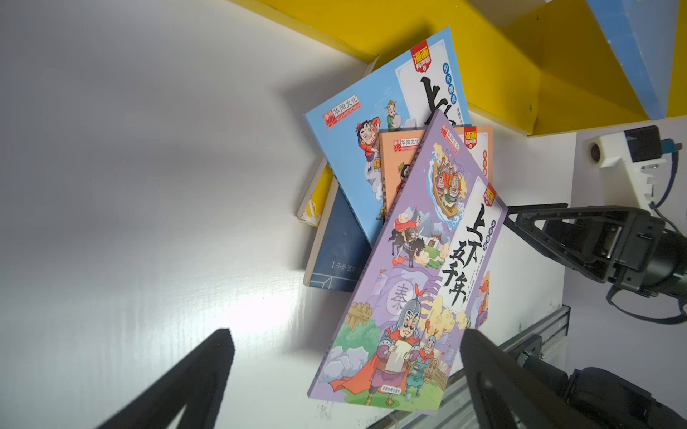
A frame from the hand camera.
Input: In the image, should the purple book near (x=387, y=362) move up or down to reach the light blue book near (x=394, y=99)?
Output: up
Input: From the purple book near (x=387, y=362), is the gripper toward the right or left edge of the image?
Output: left
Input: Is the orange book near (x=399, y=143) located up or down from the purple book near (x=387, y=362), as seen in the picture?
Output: up
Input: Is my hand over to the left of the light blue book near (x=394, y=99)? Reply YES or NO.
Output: YES
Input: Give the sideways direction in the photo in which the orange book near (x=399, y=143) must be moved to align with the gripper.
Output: left
